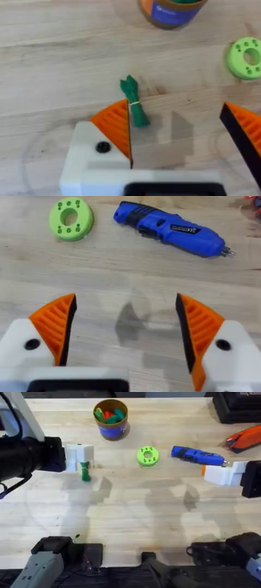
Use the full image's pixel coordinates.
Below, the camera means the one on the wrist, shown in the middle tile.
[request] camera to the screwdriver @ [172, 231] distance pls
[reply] About 0.346 m.
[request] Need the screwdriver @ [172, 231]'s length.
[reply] About 0.221 m.
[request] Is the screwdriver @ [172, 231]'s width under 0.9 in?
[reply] No.
